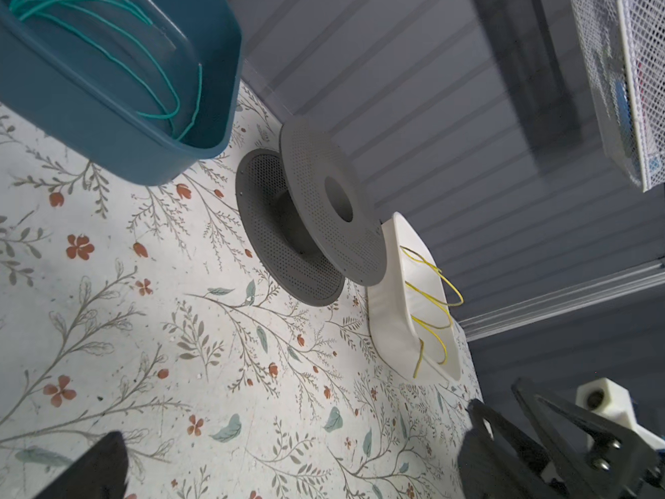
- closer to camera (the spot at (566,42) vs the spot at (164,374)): spot at (164,374)
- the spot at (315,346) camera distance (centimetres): 35.6
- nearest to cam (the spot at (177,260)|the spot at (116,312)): spot at (116,312)
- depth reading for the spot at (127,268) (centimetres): 21.4
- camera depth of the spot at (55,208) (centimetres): 18.9
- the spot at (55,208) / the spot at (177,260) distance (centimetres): 8.4
